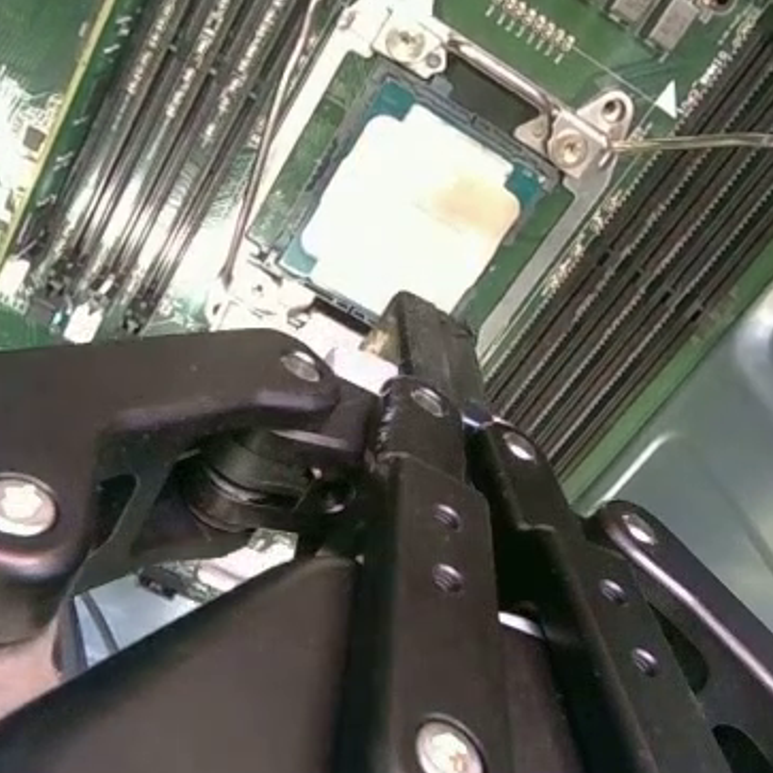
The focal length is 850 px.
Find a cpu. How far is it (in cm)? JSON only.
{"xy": [418, 205], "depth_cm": 20.6}
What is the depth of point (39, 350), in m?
0.09
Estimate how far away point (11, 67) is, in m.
0.20
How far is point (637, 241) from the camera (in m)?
0.22
